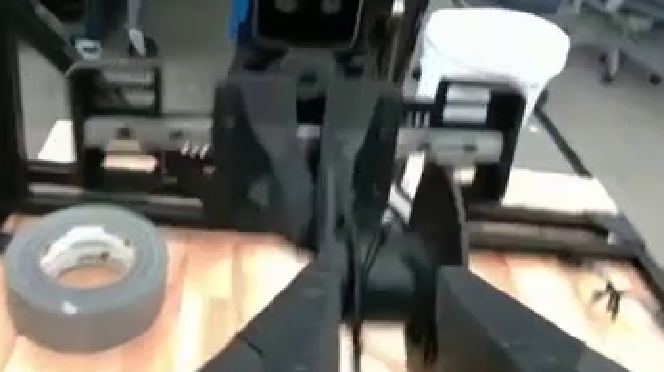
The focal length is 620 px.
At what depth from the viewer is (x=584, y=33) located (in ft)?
11.761

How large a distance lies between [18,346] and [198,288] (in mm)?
162

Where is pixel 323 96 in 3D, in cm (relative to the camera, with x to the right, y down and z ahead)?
(-0.3, -3.5, 24.2)

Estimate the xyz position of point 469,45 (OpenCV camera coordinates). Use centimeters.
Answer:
(39.1, -40.2, 176.5)

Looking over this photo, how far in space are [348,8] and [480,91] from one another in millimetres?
63

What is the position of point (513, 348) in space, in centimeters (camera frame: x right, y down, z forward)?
(2.2, 1.9, 7.4)

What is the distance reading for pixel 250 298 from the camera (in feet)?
1.991

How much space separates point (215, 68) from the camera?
8.490 feet

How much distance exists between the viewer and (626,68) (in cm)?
363.4

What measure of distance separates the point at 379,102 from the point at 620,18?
368.5 cm

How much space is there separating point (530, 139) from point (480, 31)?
1.001 meters

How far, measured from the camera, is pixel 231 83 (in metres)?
0.224

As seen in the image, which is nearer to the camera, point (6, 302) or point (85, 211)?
point (6, 302)

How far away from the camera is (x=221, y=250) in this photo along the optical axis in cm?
65.1

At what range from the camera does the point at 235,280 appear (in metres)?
0.622

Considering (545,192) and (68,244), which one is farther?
(545,192)

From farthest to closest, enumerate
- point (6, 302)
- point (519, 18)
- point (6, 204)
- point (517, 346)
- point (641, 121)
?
point (641, 121), point (519, 18), point (6, 204), point (6, 302), point (517, 346)

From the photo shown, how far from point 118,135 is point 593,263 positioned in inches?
25.64

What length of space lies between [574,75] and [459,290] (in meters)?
3.626

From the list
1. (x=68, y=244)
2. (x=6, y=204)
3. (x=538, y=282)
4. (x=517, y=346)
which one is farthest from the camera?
(x=538, y=282)

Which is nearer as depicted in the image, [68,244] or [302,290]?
[302,290]

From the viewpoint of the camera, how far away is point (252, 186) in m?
0.233

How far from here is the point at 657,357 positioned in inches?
25.39
